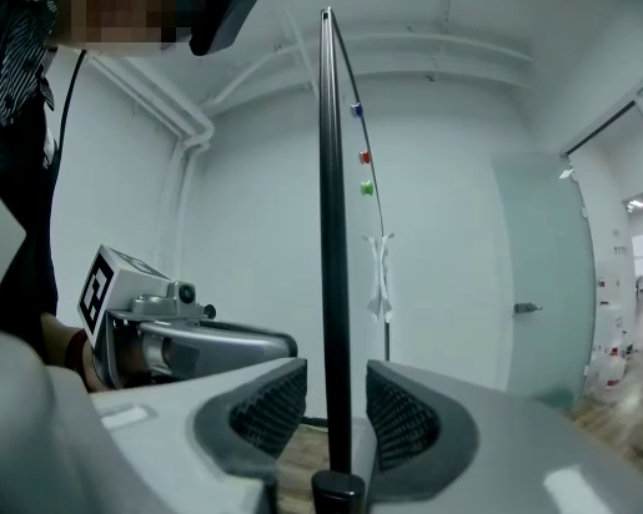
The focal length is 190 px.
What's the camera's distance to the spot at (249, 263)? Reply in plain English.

In camera coordinates, the spot at (249, 263) has a depth of 5.4 ft.

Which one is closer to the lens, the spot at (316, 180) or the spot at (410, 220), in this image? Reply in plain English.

Looking at the spot at (316, 180) and the spot at (410, 220), the camera sits closer to the spot at (410, 220).

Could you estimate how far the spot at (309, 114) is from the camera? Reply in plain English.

The estimated depth of the spot at (309, 114) from the camera is 5.7 ft.

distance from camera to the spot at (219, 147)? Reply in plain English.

By my estimate, the spot at (219, 147) is 6.5 ft from the camera.

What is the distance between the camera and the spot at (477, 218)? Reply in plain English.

By my estimate, the spot at (477, 218) is 4.1 ft from the camera.

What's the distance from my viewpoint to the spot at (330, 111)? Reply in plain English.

The image puts the spot at (330, 111) at a depth of 0.4 ft.

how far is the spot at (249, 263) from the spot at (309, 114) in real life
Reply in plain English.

Measured in 3D, the distance from the spot at (309, 114) to the spot at (249, 263) is 5.4 ft.

